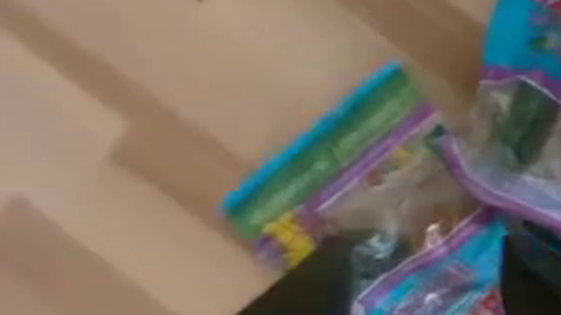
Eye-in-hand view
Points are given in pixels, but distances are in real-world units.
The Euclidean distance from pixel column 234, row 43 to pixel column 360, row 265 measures 7.6 centimeters.
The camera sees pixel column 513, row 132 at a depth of 16.1 centimeters.
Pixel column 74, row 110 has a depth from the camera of 20.0 centimeters.
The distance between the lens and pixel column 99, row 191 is 20.3 centimeters.
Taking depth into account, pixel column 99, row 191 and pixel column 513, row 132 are 12.9 centimeters apart.
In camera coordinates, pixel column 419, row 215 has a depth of 17.6 centimeters.
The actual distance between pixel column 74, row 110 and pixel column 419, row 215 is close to 11.1 centimeters.
